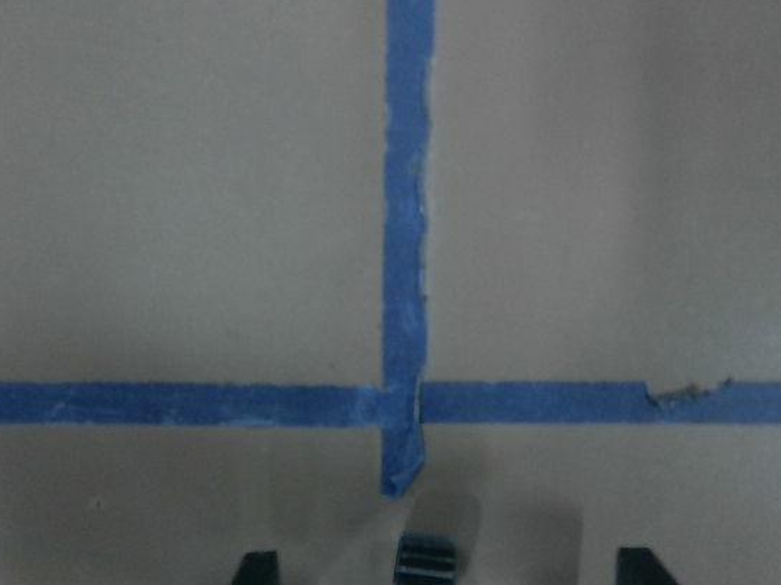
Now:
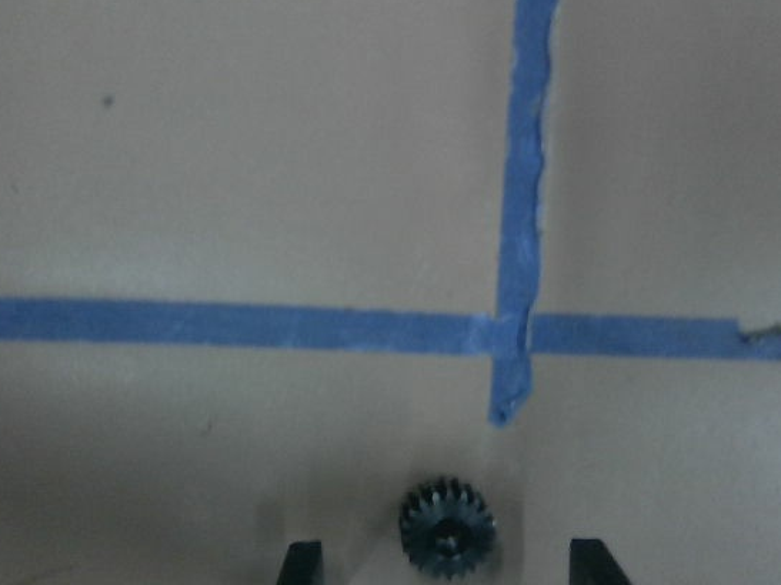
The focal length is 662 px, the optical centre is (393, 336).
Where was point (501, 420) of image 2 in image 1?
[393, 491]
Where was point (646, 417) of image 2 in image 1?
[549, 485]
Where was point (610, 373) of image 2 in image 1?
[508, 441]
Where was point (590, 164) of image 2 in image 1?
[475, 225]
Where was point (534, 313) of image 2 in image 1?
[423, 382]
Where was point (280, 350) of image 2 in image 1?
[162, 426]
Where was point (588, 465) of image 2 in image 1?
[490, 535]
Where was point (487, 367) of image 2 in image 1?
[376, 438]
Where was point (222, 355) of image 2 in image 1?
[105, 433]
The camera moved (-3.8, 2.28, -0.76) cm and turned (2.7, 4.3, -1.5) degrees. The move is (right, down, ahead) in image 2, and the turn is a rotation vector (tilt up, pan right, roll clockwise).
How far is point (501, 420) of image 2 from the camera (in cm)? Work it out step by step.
Match in image 1: (393, 491)
Lens distortion: small
Corrected for the turn = (393, 491) rotated by (-2.7, -4.3, 1.5) degrees = (338, 524)
Disparity in x = 338 - 501 = -163 px
Pixels from centre = 338 - 393 = -55 px
Depth = (focal length × move right - pixels from centre × move ahead) / disparity = (662 × (-3.8) - (-55) × (-0.76)) / (-163) = (-2515.6 - 41.8) / (-163) = -2557.4 / (-163) = 15.7 cm
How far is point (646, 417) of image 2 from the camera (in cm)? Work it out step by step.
Match in image 1: (549, 485)
Lens distortion: small
Corrected for the turn = (549, 485) rotated by (-2.7, -4.3, 1.5) degrees = (495, 519)
Disparity in x = 495 - 646 = -151 px
Pixels from centre = 495 - 393 = 102 px
Depth = (focal length × move right - pixels from centre × move ahead) / disparity = (662 × (-3.8) - 102 × (-0.76)) / (-151) = (-2515.6 - (-77.52)) / (-151) = -2438.08 / (-151) = 16.1 cm
